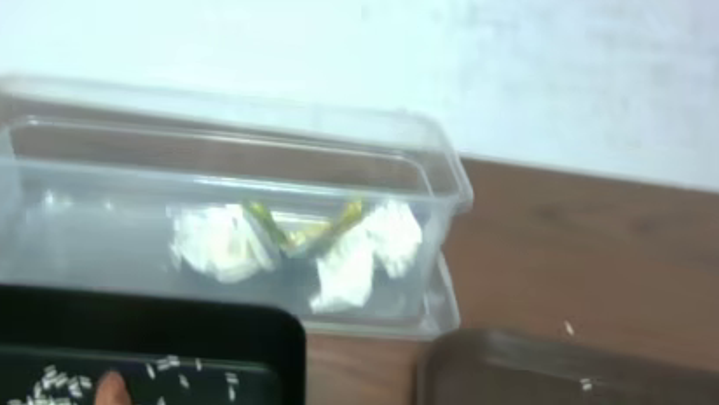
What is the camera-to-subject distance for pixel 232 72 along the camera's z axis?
59.4 centimetres

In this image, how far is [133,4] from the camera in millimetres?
563

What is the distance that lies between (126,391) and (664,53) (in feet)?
1.837

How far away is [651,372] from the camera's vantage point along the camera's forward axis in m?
0.369

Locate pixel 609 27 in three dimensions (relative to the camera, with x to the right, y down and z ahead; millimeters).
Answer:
(234, -164, 565)

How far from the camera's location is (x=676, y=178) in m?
0.637

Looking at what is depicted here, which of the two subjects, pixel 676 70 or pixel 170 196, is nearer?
pixel 170 196

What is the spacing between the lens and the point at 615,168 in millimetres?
633

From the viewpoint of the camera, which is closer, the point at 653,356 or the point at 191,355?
the point at 191,355

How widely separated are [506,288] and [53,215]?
31.8 centimetres

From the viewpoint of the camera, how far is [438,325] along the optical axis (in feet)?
1.243

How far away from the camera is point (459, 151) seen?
0.630 metres

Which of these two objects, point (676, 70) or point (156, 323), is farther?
point (676, 70)

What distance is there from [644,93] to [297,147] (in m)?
0.376

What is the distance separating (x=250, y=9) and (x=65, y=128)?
23.6 cm

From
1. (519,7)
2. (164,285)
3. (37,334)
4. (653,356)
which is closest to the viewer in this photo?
(37,334)

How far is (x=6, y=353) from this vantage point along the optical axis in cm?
30.0

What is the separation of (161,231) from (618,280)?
14.12 inches

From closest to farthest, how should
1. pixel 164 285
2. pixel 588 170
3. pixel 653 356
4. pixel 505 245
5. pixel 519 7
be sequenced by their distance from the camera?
1. pixel 164 285
2. pixel 653 356
3. pixel 505 245
4. pixel 519 7
5. pixel 588 170

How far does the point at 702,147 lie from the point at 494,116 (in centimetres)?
21.7

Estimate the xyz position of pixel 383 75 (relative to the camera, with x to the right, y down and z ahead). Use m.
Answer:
(0.022, -0.128, 0.592)

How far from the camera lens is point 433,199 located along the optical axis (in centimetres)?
31.7

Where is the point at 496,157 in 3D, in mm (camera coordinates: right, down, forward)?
(146, -47, 632)
